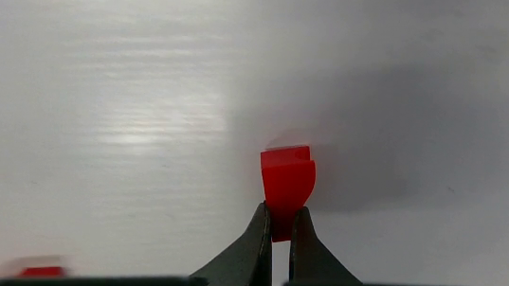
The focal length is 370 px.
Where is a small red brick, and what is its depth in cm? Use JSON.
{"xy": [287, 186], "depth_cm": 13.5}
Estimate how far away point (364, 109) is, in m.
0.138
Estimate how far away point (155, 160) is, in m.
0.144
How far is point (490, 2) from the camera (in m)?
0.122
